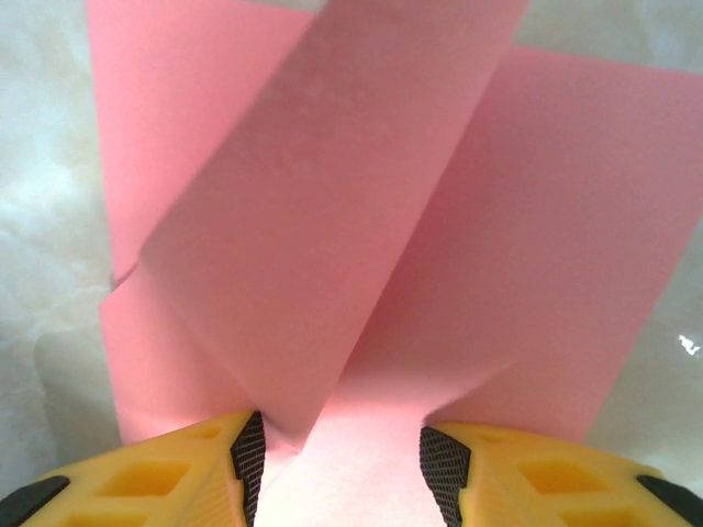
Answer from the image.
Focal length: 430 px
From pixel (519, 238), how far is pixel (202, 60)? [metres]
0.053 metres

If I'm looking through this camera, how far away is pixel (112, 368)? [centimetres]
9.9 centimetres

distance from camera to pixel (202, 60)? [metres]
0.063 metres

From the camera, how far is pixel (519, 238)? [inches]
2.4 inches

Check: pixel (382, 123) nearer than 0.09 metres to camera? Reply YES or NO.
YES

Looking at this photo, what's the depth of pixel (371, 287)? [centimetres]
7.0 centimetres

